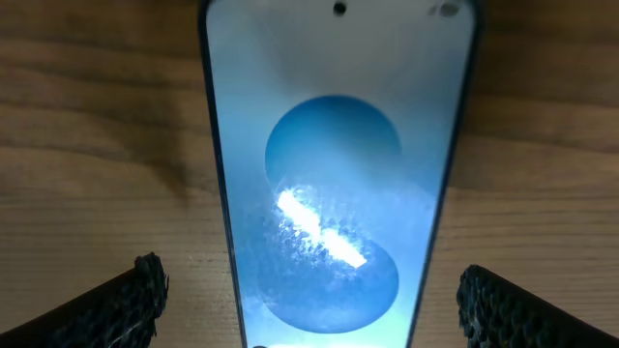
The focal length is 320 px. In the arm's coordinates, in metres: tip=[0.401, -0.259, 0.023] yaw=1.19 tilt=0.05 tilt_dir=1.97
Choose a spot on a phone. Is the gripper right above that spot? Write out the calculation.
Phone: at (336, 75)
Where the gripper would land: (306, 243)
Offset right in the image ≈ 0.009 m
Offset up in the image ≈ 0.059 m
Image right, in the arm's axes = (cos(yaw), sin(yaw)) = (cos(1.19), sin(1.19)) = (0.372, 0.928)
Image up, in the arm's axes = (-sin(yaw), cos(yaw)) = (-0.928, 0.372)
Move = offset right × image right + offset up × image up = 0.009 × (0.372, 0.928) + 0.059 × (-0.928, 0.372) = (-0.051, 0.030) m
Goal = tip + move = (0.401, -0.259) + (-0.051, 0.030) = (0.350, -0.229) m
Length of the move = √((-0.051)² + 0.030²) = 0.059 m
Lined up (within 0.02 m)? 0.059 ≥ 0.02, so no
